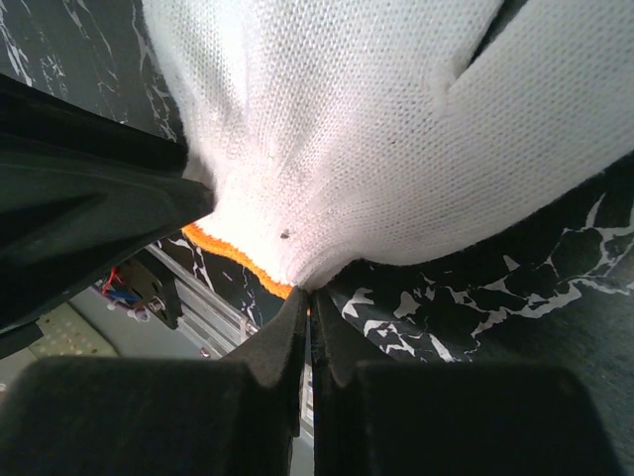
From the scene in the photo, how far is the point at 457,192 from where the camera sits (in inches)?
3.41

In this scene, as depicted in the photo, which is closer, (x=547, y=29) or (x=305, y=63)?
(x=547, y=29)

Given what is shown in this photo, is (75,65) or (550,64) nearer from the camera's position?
(550,64)

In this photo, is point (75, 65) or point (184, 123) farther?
point (75, 65)

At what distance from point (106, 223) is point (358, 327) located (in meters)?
0.100

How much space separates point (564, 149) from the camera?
0.233 feet

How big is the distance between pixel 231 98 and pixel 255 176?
0.078 ft

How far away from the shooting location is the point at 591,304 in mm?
92

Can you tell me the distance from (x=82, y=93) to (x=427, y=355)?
208 millimetres

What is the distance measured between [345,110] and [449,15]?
3.0 cm

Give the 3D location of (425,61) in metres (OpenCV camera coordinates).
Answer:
(0.021, -0.036, 0.076)

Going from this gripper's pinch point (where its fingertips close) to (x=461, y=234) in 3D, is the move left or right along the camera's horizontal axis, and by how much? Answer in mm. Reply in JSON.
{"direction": "right", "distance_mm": 38}

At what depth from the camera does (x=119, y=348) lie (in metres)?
0.578

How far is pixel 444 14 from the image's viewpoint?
0.071 m

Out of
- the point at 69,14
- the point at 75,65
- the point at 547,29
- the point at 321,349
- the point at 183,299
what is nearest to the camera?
the point at 547,29

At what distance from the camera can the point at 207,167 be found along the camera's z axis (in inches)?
5.33

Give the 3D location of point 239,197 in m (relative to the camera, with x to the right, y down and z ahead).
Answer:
(-0.027, -0.015, 0.132)

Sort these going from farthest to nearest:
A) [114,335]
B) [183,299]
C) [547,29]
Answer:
[114,335], [183,299], [547,29]

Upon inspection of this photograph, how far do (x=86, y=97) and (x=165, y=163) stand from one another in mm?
91

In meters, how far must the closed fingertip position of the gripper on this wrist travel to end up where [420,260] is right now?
0.052

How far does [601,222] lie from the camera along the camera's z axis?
0.080m

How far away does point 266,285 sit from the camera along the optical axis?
0.151m

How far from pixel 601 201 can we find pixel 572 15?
3.7cm

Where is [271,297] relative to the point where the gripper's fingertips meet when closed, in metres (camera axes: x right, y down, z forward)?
(-0.020, 0.008, 0.042)

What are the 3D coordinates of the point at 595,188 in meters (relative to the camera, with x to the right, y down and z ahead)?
(0.056, -0.011, 0.078)

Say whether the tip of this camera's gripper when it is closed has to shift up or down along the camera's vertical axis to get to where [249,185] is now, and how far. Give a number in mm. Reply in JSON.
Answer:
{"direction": "up", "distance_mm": 38}

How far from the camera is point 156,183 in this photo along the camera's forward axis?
0.127 metres
